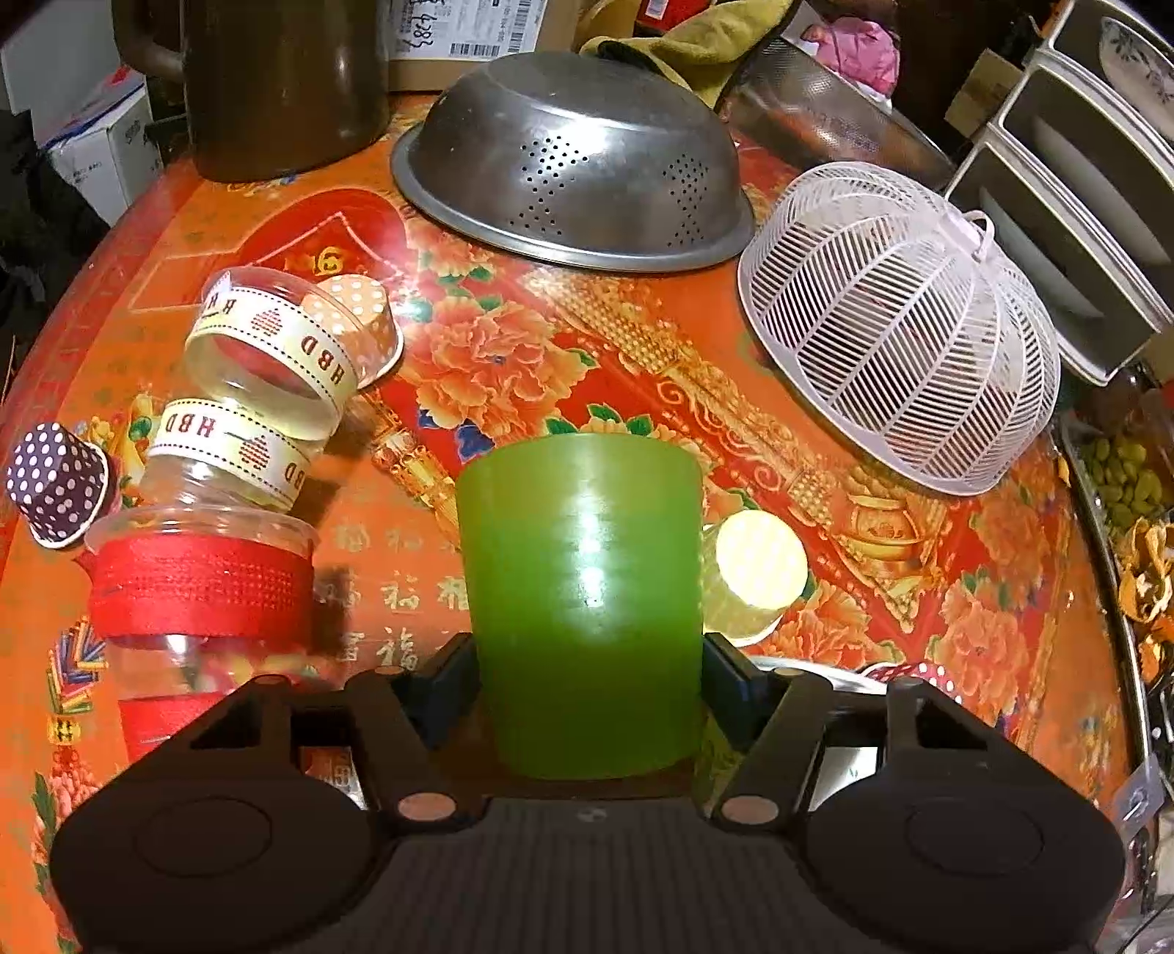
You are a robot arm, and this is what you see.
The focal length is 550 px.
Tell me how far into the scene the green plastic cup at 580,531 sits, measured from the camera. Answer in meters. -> It's about 0.125 meters away.
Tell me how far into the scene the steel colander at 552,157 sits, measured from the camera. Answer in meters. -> It's about 0.250 meters away.
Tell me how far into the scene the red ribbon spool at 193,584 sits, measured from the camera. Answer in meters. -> It's about 0.101 meters away.
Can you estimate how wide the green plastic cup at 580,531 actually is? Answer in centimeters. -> Around 5.9 centimeters, I'd say.
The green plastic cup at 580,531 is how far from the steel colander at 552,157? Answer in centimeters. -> That's roughly 23.6 centimeters.
